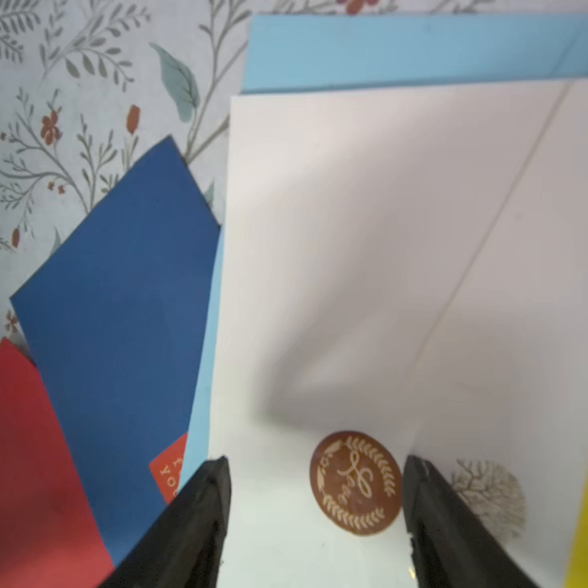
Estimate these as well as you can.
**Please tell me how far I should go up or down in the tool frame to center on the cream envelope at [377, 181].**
0.071 meters up

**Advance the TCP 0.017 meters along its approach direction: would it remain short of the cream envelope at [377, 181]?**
yes

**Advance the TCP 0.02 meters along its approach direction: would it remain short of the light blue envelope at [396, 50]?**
yes

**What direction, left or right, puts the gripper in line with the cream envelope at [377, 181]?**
right

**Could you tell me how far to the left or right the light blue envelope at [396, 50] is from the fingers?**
0.023 meters to the right

